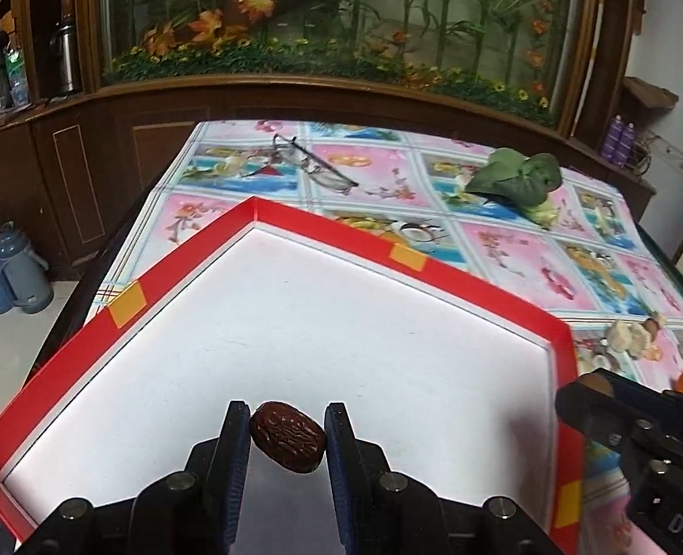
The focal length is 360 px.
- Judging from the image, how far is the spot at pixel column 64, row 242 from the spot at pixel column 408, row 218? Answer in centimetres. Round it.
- Estimated: 126 centimetres.
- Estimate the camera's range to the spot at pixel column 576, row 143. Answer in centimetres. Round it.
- It's roughly 121 centimetres from the lens.
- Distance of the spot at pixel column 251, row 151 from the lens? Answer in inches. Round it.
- Estimated at 16 inches.
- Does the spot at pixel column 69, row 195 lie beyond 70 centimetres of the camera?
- Yes
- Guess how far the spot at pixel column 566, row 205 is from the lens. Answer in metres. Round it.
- Its depth is about 0.46 metres.
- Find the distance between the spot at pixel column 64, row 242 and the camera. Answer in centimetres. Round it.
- Maybe 103 centimetres.
